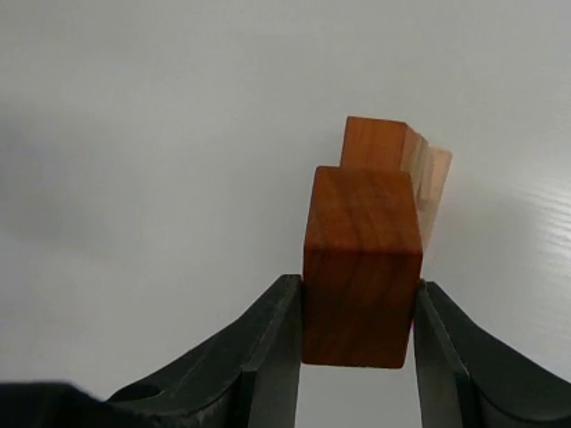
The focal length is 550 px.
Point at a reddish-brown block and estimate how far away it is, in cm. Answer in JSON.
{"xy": [362, 259], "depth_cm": 13.6}
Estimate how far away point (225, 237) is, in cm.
39.2
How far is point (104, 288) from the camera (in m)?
0.419
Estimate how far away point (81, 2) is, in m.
0.433
